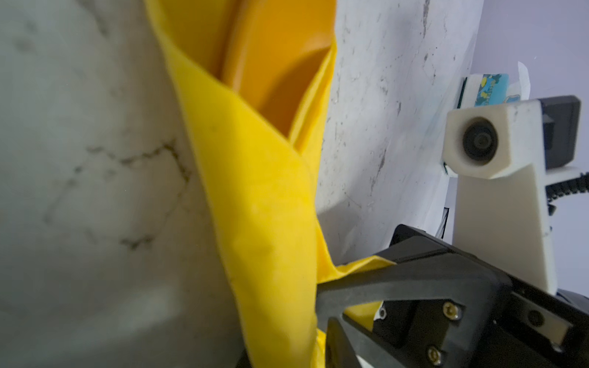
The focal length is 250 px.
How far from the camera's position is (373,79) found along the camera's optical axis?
0.424 ft

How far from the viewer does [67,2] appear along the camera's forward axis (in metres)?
0.040

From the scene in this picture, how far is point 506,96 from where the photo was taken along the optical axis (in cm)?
35.9

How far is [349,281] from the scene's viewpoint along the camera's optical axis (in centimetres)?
10.6

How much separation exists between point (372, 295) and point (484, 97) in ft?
1.331

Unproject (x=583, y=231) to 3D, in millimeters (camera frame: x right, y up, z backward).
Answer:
(544, -84, -450)

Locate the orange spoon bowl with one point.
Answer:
(278, 41)

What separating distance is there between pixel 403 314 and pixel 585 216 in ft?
1.885

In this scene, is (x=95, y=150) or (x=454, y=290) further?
(x=454, y=290)

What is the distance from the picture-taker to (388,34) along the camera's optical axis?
0.134 metres

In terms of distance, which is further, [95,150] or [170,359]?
[170,359]

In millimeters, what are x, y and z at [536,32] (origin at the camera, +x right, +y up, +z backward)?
(416, 243, -421)

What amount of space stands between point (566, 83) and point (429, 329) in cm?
54.7

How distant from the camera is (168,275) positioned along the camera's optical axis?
6.1 cm

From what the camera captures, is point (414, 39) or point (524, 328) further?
point (414, 39)

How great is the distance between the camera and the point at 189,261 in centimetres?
6.5

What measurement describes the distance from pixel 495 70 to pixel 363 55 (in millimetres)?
517

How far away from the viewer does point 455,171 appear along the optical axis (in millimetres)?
132
